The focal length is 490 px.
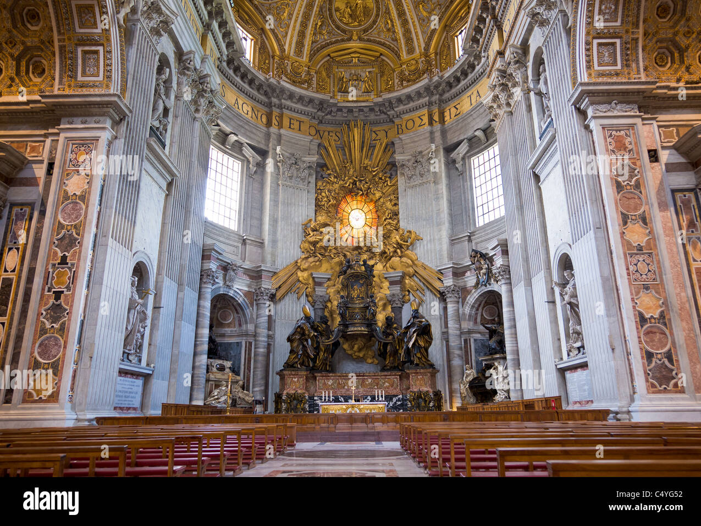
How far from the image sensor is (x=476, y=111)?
1804cm

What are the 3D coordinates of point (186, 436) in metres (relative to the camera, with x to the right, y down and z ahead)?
(-1.12, 1.19, 3.35)

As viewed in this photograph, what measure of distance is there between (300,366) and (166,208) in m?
6.74

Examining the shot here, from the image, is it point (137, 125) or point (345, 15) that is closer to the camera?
point (137, 125)

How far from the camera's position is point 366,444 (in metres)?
7.75

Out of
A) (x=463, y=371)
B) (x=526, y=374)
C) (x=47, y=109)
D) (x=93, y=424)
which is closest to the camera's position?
(x=93, y=424)

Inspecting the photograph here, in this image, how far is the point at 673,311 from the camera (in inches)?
316

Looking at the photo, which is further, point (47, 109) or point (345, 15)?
point (345, 15)

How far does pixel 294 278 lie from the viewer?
1825 cm

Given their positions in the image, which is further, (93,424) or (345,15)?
(345,15)

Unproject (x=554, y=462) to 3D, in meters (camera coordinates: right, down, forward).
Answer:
(0.77, 0.75, 1.84)

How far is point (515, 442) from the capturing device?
2527mm

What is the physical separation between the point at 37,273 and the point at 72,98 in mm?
3389

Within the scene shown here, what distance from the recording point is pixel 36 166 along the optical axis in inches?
373

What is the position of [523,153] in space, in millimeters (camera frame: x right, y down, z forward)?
(4715, -2995, 13273)

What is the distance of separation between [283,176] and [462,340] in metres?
9.23

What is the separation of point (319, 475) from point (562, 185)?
9.10m

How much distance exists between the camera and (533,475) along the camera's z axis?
109 inches

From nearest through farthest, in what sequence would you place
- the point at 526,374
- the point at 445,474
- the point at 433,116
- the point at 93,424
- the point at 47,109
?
the point at 445,474
the point at 93,424
the point at 47,109
the point at 526,374
the point at 433,116

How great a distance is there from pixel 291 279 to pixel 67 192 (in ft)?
32.3

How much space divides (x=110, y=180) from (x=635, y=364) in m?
9.78

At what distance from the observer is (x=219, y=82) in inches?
655

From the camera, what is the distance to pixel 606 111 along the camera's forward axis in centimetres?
912
